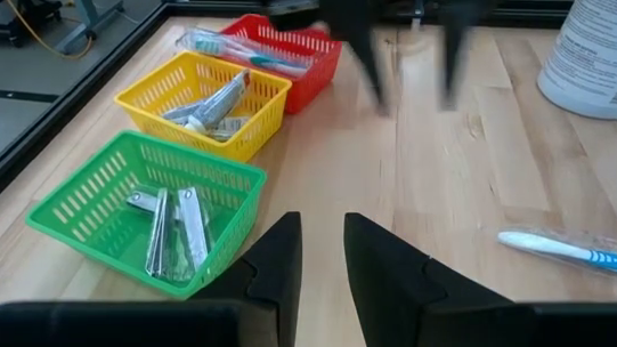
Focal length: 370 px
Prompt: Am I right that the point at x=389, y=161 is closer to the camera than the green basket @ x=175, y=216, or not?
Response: no

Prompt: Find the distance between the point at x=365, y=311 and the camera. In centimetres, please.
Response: approximately 8.6 cm

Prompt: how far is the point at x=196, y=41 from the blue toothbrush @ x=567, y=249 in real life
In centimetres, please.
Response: approximately 39.8 cm

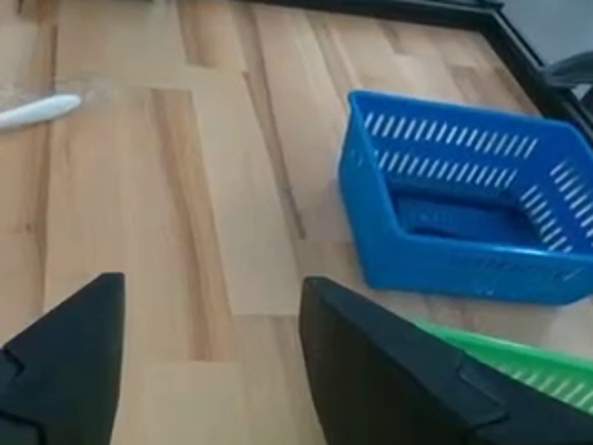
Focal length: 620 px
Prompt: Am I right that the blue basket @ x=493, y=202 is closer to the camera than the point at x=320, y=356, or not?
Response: no

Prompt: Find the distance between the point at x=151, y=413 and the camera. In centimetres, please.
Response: approximately 26.4 cm

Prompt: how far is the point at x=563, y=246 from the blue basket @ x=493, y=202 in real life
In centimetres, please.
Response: approximately 4.8 cm

